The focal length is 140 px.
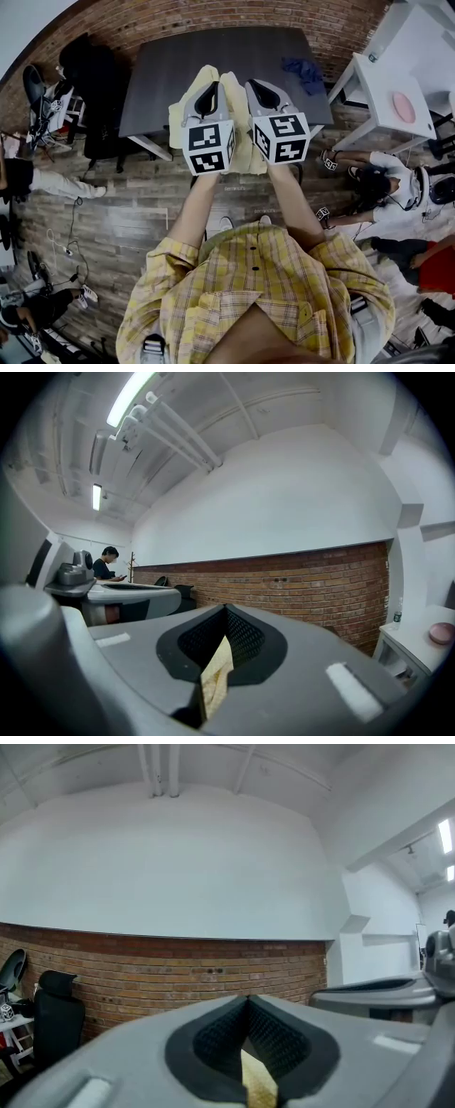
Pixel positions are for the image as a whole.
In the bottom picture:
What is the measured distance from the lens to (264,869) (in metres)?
1.136

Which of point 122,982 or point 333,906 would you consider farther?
point 333,906

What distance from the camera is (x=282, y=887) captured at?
1138 mm

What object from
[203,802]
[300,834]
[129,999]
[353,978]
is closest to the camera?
[129,999]

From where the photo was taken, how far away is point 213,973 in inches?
39.96

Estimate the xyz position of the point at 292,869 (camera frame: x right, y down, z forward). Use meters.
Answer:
(0.606, -0.536, 1.209)

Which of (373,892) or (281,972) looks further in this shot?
(373,892)

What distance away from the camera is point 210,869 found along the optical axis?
1036 millimetres

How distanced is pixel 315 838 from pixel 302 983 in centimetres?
174.7

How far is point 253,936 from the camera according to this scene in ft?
3.273

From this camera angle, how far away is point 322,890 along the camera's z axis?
1.244 metres

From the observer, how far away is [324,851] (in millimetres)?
1377

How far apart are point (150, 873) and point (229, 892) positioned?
0.582m

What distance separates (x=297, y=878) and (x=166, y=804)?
1449mm

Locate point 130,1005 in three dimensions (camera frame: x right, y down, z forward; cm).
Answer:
(-69.5, 55.0, 85.5)

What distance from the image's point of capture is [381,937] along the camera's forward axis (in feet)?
4.786

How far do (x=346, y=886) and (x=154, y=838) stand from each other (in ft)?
5.712

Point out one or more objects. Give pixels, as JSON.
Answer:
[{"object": "garment", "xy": [258, 1086]}]
